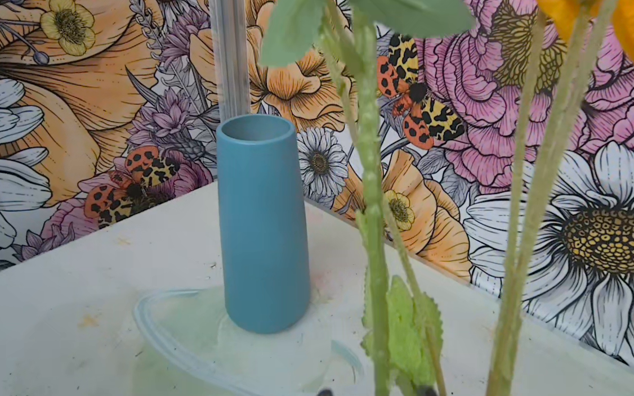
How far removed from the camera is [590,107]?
1.171 feet

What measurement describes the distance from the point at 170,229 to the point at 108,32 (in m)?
0.261

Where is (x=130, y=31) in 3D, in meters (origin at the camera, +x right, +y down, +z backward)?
(-0.253, -0.217, -0.570)

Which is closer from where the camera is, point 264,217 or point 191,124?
point 264,217

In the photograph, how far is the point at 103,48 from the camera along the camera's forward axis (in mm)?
554

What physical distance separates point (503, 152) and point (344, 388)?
0.310 metres

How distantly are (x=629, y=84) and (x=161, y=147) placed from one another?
2.143 feet

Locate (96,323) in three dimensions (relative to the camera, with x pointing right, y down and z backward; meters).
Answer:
(-0.234, 0.126, -0.458)

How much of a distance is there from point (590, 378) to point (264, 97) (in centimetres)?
61.8

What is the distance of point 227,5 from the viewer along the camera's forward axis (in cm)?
63.4

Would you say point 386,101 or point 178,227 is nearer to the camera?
point 386,101

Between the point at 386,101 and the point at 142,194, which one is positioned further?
the point at 142,194

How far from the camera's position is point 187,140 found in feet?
2.296

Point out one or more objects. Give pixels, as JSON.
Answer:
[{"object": "stem", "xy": [370, 187]}]

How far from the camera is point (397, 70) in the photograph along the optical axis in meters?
0.497

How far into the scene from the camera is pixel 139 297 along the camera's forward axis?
48.8 cm

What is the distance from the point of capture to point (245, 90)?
71.0cm

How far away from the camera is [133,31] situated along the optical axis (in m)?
0.572
